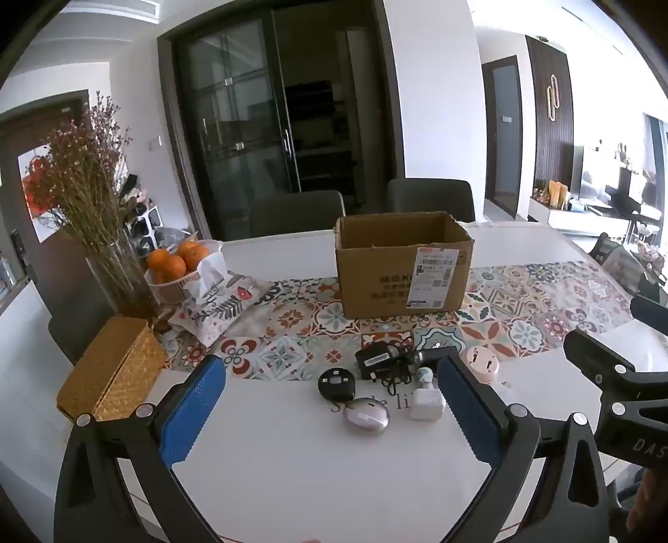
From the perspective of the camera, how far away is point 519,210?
2430mm

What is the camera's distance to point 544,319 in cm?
39.6

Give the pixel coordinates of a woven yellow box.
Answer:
(113, 368)

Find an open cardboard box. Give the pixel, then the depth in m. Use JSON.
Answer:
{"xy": [403, 267], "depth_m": 0.407}

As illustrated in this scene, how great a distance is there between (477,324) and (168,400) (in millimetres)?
491

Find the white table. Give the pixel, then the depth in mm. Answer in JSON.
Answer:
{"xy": [292, 460], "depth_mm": 280}

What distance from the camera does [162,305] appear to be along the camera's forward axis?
605 millimetres

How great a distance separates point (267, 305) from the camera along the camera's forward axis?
56.1 cm

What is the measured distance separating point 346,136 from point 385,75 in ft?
1.807

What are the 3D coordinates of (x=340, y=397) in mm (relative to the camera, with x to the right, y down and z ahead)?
(12, 158, 336)

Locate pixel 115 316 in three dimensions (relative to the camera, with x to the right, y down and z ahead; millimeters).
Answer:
(-496, 75, 431)

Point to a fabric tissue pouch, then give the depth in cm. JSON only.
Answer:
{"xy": [217, 305], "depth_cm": 48.6}

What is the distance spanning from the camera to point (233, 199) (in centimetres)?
177.0

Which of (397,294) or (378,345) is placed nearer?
(378,345)

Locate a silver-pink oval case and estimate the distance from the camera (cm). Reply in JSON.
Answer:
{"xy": [366, 416], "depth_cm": 29.4}

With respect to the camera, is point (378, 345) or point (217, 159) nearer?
point (378, 345)

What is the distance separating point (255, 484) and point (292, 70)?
6.627 feet

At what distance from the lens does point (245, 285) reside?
1.792 ft

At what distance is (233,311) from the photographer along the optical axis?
50.4 centimetres

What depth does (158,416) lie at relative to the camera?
0.062m

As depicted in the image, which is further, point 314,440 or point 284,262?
point 284,262

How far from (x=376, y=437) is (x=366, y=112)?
1819 millimetres

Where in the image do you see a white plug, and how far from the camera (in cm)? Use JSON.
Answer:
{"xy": [426, 403], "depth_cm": 28.2}
